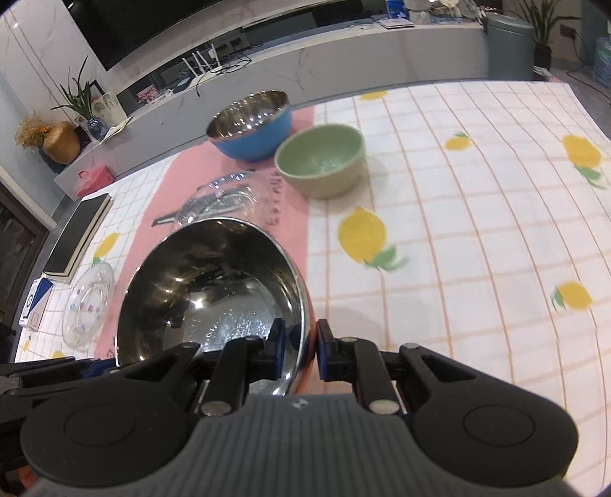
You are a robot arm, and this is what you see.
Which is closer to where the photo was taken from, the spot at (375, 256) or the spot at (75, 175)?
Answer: the spot at (375, 256)
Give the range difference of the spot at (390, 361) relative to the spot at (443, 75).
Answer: roughly -1022 mm
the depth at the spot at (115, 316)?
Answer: roughly 327 mm
